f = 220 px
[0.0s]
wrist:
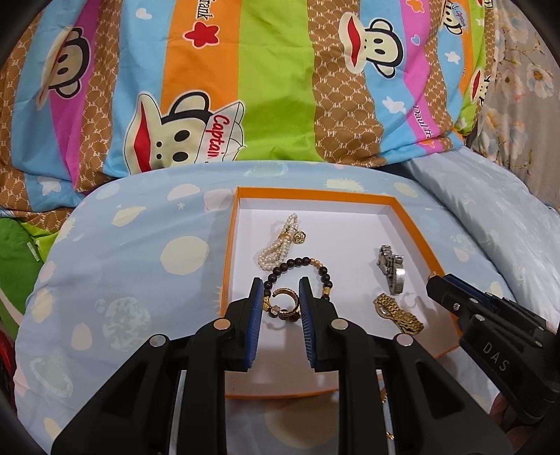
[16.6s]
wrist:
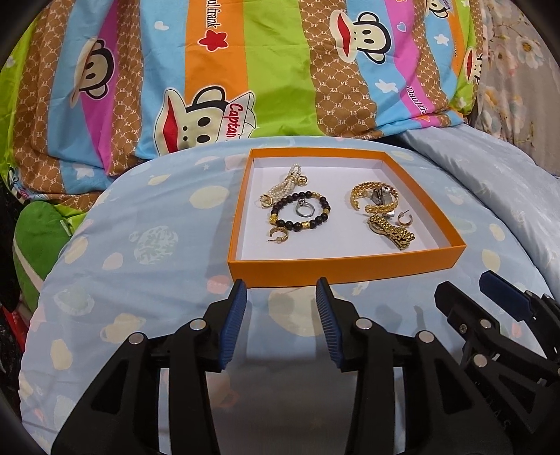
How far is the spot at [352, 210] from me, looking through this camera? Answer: 0.232 m
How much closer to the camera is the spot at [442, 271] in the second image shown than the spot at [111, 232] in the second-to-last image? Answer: 0.039 m
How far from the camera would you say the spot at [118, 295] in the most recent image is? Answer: 0.146 m
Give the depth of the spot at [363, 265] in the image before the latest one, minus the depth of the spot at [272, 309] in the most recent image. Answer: 0.064 m
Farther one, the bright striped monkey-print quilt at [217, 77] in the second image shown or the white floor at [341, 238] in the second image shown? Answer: the bright striped monkey-print quilt
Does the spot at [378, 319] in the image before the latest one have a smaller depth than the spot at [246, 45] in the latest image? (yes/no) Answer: yes
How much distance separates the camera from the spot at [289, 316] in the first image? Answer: 0.160 m
